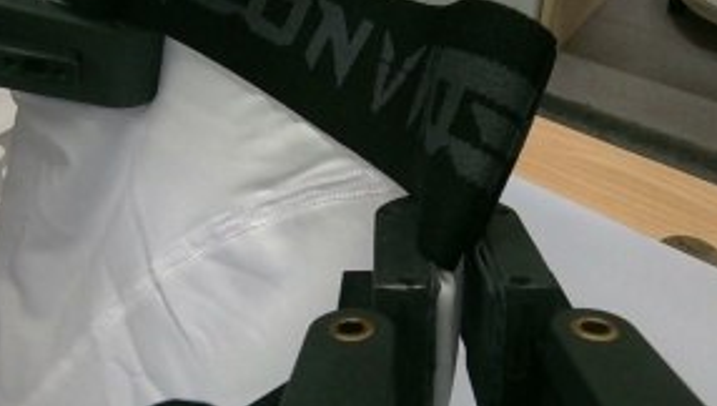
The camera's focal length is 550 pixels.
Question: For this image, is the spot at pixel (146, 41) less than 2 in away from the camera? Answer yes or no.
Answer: No.

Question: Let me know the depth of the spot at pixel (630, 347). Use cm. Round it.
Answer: 6 cm.

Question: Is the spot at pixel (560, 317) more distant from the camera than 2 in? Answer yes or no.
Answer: Yes.

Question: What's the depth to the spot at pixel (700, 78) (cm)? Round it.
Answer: 142 cm.

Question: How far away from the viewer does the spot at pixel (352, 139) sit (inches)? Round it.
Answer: 5 in.

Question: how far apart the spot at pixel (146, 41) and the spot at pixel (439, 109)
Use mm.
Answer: 90 mm.

